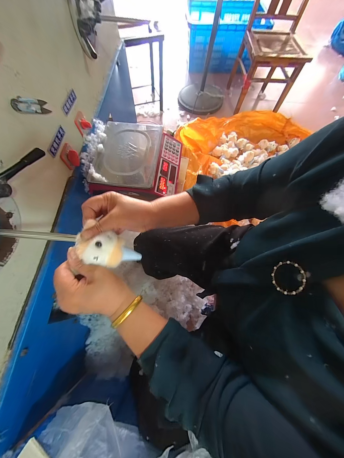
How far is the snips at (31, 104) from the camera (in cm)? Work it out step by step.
Edge pixels: (10, 104), (51, 110)
True span: about 9.7 cm
Span in the image = sqrt((51 - 10)^2 + (110 - 104)^2) = 41 px
Focal length: about 160 px
Distance = focal length * true span / span in the image = 160 * 9.7 / 41 = 37.9 cm
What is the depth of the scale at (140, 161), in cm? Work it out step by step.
Edge pixels: (92, 161), (181, 160)
True span: about 33.9 cm
Span in the image = sqrt((181 - 92)^2 + (161 - 160)^2) = 89 px
Distance = focal length * true span / span in the image = 160 * 33.9 / 89 = 60.9 cm
